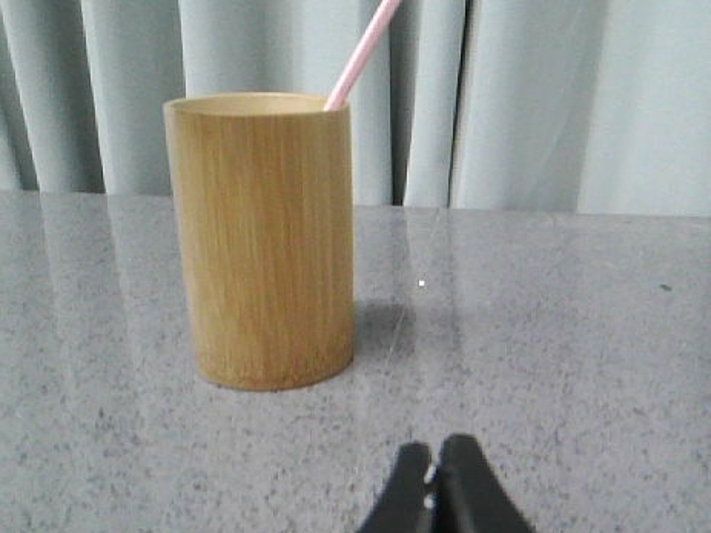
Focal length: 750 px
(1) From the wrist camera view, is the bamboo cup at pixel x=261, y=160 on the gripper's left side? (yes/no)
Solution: yes
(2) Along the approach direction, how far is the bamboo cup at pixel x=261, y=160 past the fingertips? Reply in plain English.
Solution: In the gripper's forward direction, the gap from the tips to the bamboo cup at pixel x=261, y=160 measures 21.8cm.
